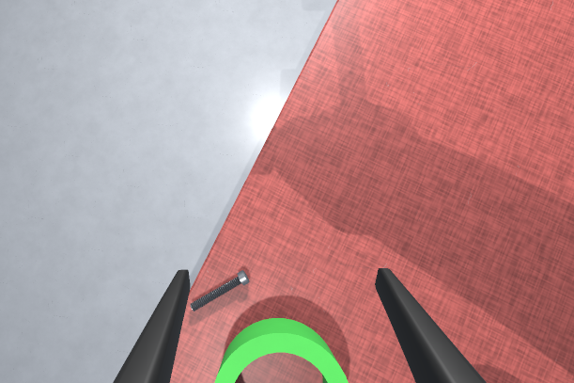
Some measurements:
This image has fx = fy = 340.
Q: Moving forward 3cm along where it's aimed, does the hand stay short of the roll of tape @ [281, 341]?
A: yes
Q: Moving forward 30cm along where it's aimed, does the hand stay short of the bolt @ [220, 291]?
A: no
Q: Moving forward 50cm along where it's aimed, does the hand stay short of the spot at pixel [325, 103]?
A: no
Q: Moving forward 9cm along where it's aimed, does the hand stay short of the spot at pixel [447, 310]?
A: yes
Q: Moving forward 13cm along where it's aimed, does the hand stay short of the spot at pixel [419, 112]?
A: yes
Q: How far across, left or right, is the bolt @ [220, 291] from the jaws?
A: Maybe 3.9cm to the left.
